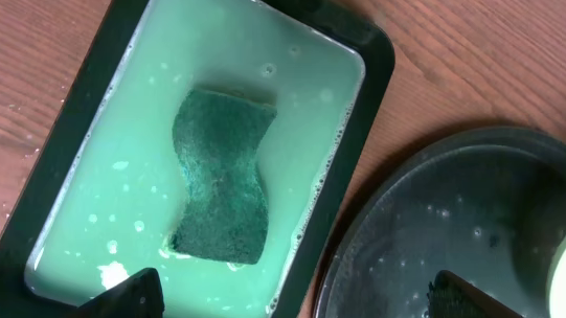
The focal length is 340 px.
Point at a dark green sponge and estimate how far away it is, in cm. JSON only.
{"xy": [221, 125], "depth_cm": 23.0}
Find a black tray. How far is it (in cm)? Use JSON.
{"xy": [23, 313], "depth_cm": 20.7}
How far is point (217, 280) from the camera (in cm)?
25.7
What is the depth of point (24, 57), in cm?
22.7
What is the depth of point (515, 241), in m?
0.329
